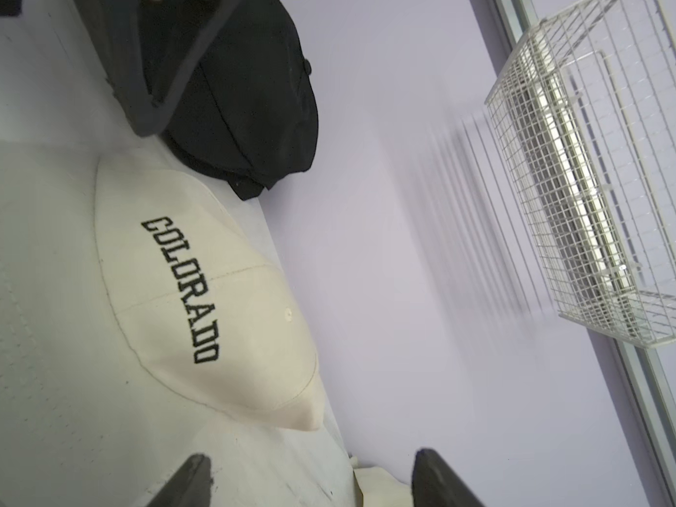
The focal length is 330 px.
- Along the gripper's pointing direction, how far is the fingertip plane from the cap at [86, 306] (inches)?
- Along the gripper's pointing direction, the cap at [86, 306] lies ahead of the fingertips by 3.5 in.
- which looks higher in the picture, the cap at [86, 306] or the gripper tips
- The cap at [86, 306] is higher in the picture.
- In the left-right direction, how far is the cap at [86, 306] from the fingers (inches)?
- The off-center distance of the cap at [86, 306] from the gripper centerline is 4.8 in left.
